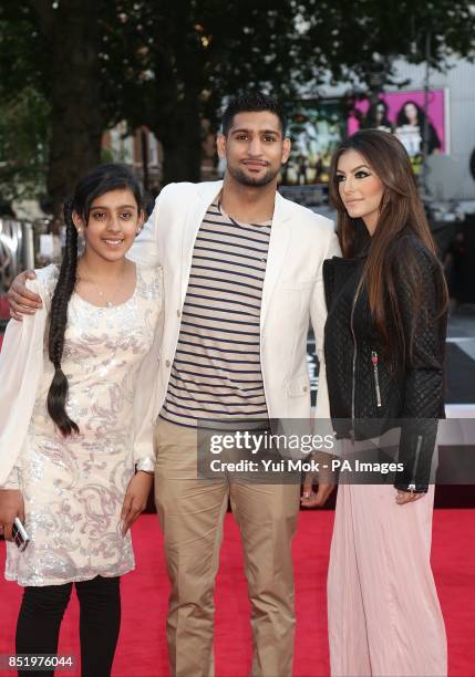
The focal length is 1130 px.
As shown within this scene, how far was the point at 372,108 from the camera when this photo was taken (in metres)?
20.5

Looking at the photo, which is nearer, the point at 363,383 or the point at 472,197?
the point at 363,383

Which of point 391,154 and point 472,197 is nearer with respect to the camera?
point 391,154

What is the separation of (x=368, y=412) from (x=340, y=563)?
1.74 ft

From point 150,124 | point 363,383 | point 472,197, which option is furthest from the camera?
point 472,197

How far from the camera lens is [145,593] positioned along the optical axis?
5.12 m

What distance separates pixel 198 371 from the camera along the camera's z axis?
367 cm

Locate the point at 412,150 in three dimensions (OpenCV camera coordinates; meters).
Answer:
(4.00, -4.29, 25.73)

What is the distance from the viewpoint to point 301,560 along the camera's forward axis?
5602mm

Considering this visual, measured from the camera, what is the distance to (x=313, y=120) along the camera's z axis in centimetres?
2136

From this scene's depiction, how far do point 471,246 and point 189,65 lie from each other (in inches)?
239

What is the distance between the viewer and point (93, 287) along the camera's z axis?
351 cm

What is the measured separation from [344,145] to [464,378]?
347 inches

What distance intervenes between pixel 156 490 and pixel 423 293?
1.17m

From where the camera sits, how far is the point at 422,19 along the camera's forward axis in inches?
751

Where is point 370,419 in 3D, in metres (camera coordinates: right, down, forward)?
(0.40, 0.24, 3.35)

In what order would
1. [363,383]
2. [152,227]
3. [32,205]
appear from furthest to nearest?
[32,205], [152,227], [363,383]

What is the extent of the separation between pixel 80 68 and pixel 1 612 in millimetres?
12293

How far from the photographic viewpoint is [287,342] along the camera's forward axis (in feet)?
12.2

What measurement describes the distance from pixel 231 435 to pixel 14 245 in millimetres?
10225

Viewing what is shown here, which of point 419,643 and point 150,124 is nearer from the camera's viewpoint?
point 419,643

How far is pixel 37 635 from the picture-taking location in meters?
3.40

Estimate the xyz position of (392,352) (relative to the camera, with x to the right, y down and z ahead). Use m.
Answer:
(0.45, 0.04, 3.26)
